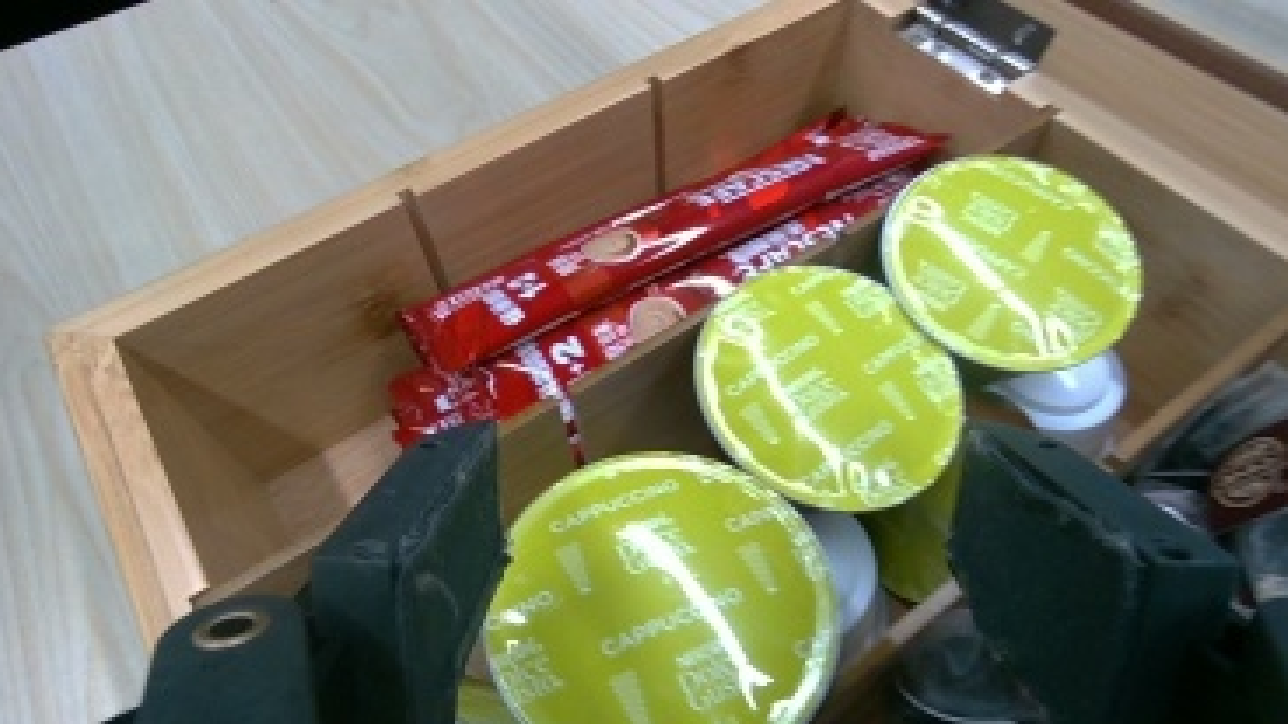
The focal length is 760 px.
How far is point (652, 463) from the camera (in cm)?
12.8
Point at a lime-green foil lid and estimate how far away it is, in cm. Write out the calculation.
Pixel: (1009, 246)
Edge pixels: (883, 262), (1139, 262)
Size in the image = 1139 − 883 = 256 px
Actual size ≈ 5.3 cm
Distance = focal length × actual size / size in the image = 760 × 5.3 / 256 = 15.7 cm
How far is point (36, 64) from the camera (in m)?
0.344
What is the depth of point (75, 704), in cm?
18.9
